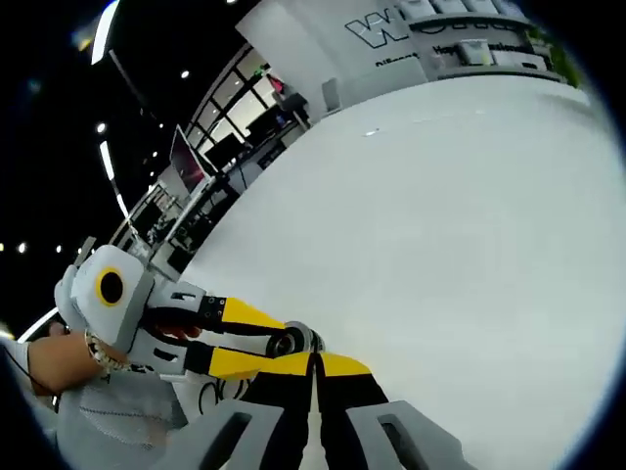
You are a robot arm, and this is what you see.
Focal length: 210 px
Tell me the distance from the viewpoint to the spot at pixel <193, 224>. Approx. 121.1 inches
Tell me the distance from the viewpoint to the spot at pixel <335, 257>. Approx. 7.8 inches
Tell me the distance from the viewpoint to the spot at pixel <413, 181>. Approx. 8.1 inches
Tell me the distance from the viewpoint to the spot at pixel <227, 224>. Approx. 20.4 inches
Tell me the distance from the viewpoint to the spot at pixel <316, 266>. Approx. 8.0 inches
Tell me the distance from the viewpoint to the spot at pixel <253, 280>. Approx. 9.9 inches
